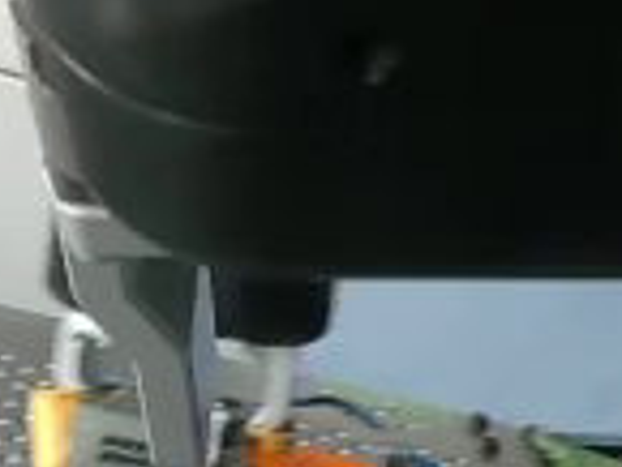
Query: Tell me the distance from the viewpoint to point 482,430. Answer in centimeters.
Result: ~66.8 centimeters
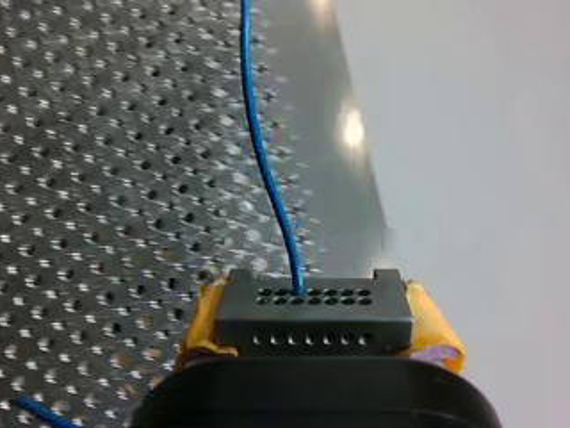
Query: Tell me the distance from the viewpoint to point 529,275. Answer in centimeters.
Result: ~38.3 centimeters
